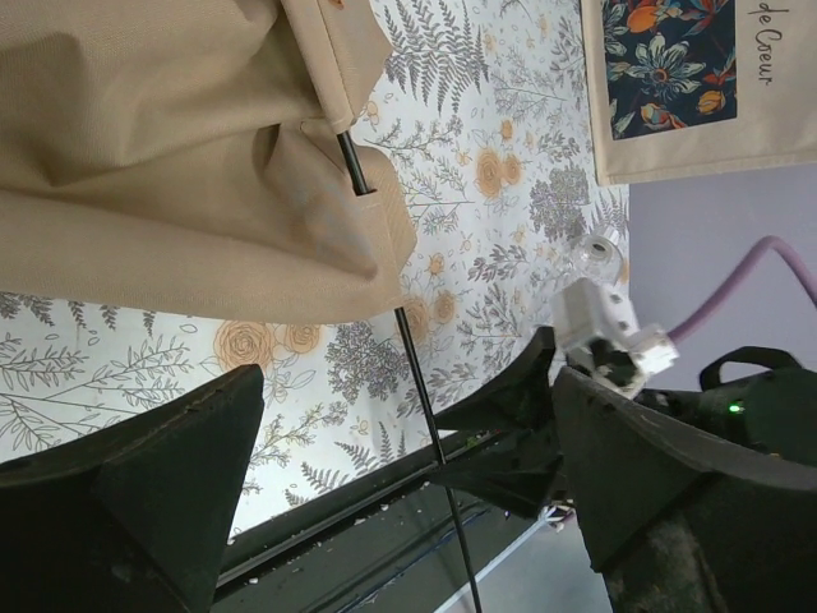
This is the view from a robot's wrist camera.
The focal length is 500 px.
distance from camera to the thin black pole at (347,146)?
24.4 cm

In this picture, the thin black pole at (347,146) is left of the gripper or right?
left

